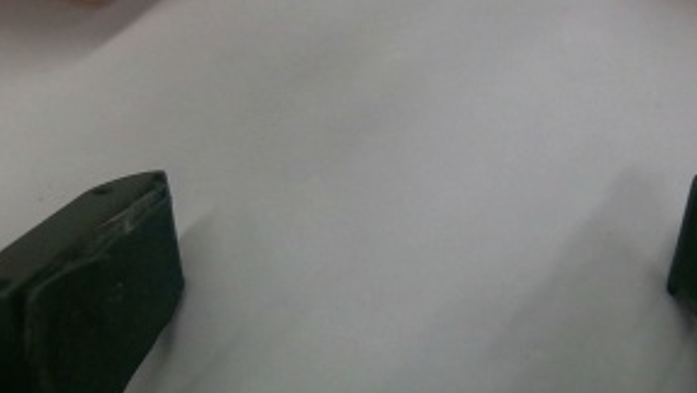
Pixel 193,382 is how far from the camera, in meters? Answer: Looks like 0.091 m.
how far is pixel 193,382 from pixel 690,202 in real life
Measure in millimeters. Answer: Best guess: 88 mm.
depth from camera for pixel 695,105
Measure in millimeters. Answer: Around 112 mm.
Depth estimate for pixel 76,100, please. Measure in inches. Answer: That's 4.6 in.
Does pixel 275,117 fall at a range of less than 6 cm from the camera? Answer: no
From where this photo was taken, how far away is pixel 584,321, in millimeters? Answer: About 93 mm.
